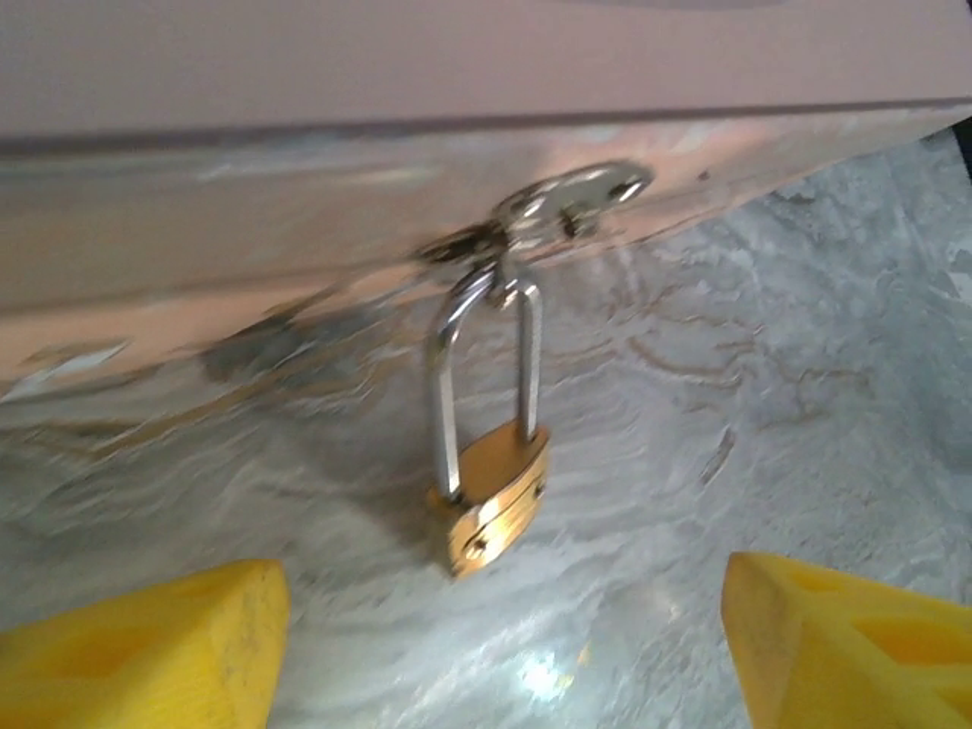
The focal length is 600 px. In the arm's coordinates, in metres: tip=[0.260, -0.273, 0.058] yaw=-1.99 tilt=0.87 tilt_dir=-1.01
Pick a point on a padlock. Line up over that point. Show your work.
Padlock: pixel (483, 497)
Going straight down, the gripper lands at: (393, 568)
Gap right in the image ~ 0.007 m
Gap up in the image ~ 0.014 m
Image right, in the arm's axes = (cos(yaw), sin(yaw)) = (cos(-1.99), sin(-1.99)) = (-0.407, -0.913)
Image up, in the arm's axes = (-sin(yaw), cos(yaw)) = (0.913, -0.407)
Move = gap right * image right + gap up * image up = 0.007 * (-0.407, -0.913) + 0.014 * (0.913, -0.407) = (0.010, -0.012) m
Target = tip + move = (0.260, -0.273) + (0.010, -0.012) = (0.270, -0.285) m
Distance to move = sqrt(0.010**2 + (-0.012)**2) = 0.016 m
Lined up to begin with (within 0.02 m)? 0.016 < 0.02, so yes
